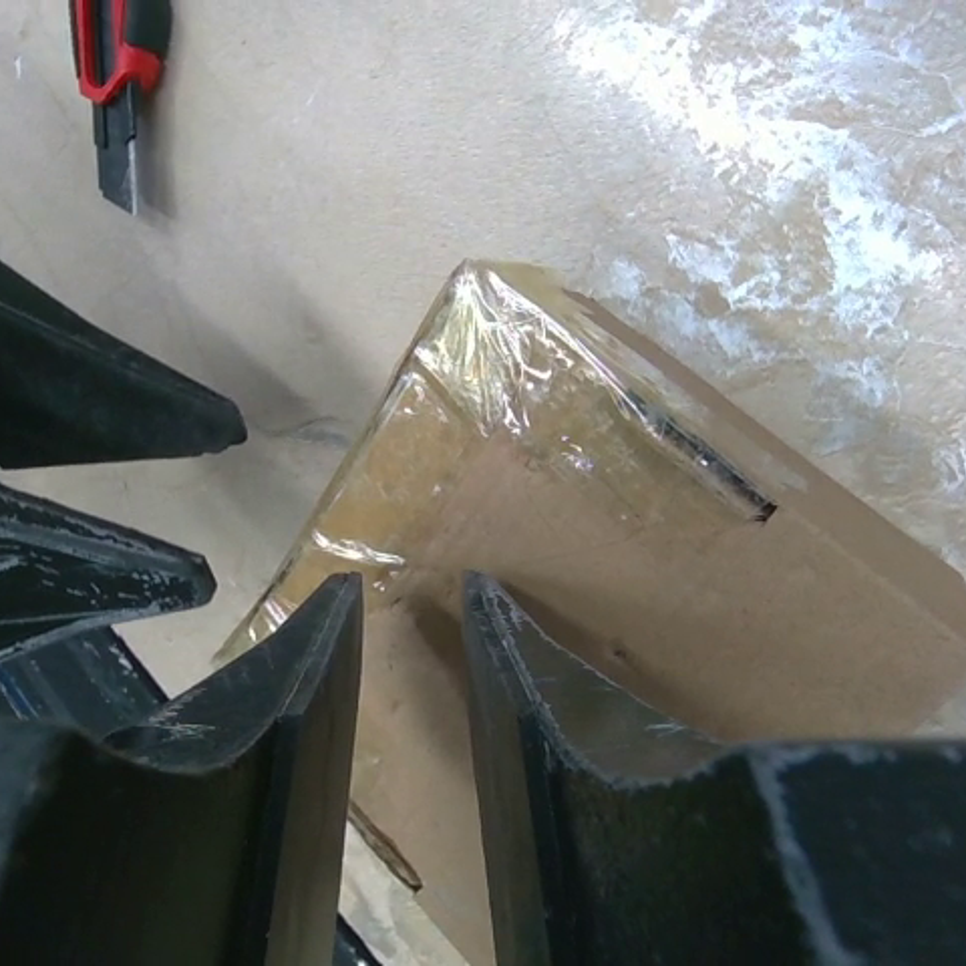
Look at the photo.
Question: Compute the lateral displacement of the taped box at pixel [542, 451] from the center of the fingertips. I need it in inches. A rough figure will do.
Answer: 1 inch to the right

